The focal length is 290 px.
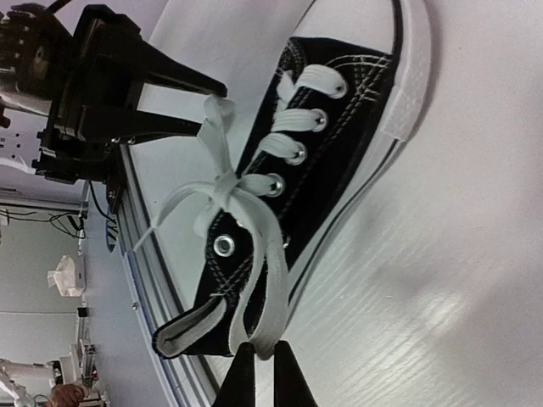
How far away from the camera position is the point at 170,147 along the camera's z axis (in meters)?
0.330

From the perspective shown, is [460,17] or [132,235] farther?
[132,235]

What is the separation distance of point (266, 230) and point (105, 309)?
0.549 meters

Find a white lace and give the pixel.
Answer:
[271, 270]

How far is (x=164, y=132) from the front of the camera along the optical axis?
0.155 metres

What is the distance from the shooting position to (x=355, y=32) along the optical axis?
10.5 cm

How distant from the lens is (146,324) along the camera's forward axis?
1.004 feet

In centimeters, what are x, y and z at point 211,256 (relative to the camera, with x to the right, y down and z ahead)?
(-2.4, 2.3, 12.9)

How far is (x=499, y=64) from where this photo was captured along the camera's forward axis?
92mm

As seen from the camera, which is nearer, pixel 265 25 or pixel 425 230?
pixel 425 230

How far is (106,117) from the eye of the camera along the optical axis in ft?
0.467

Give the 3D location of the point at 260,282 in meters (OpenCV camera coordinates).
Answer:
(-0.002, 0.030, 0.109)

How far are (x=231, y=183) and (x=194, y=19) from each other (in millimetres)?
342

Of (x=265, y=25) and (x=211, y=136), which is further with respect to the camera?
(x=265, y=25)

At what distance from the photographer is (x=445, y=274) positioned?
10.9 centimetres

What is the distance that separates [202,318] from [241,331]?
2.55 inches

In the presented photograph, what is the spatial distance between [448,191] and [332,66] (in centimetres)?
7.4

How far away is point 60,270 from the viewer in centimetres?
65.3
